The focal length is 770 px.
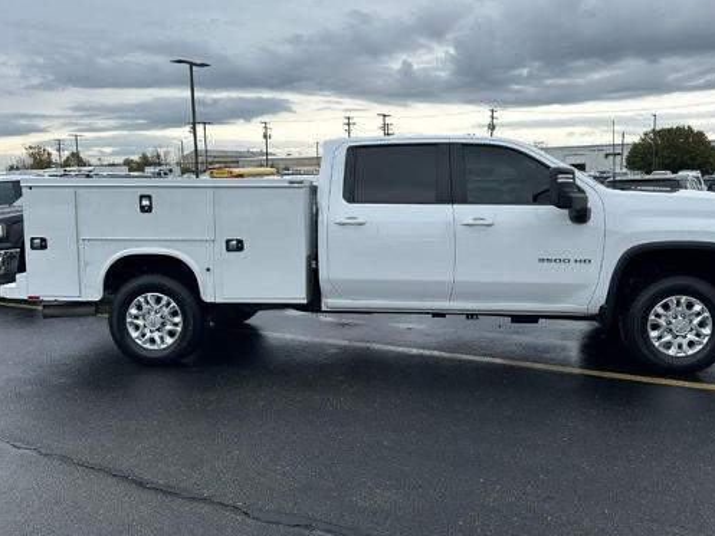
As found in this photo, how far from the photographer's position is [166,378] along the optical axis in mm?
6755

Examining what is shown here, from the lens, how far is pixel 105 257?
7047 mm

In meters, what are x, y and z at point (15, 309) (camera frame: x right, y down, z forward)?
(-4.68, 0.57, 10.76)

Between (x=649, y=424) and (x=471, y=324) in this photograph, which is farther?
(x=471, y=324)

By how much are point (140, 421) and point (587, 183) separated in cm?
403

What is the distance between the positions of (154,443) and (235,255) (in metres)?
2.13

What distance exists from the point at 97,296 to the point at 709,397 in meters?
5.29

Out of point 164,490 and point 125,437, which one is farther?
point 125,437

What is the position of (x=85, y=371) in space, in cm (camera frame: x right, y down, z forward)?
(-247, 94, 714)

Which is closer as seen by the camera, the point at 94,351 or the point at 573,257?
the point at 573,257

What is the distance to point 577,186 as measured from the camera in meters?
6.23

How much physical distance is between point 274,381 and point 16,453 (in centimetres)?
215

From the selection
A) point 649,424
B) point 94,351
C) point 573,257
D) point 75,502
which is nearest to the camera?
point 75,502

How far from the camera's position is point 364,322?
30.0 ft

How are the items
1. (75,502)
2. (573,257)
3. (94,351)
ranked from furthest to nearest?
(94,351)
(573,257)
(75,502)

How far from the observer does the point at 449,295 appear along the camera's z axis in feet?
21.7

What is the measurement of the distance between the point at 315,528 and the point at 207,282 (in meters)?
3.46

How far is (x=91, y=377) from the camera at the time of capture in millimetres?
6916

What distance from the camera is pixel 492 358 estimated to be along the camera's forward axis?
719 cm

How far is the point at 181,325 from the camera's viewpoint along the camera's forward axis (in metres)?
7.04

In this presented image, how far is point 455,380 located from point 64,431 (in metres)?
3.05

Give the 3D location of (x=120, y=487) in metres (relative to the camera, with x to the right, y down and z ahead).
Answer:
(-1.34, 1.25, 4.45)

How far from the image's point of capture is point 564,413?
18.2 feet
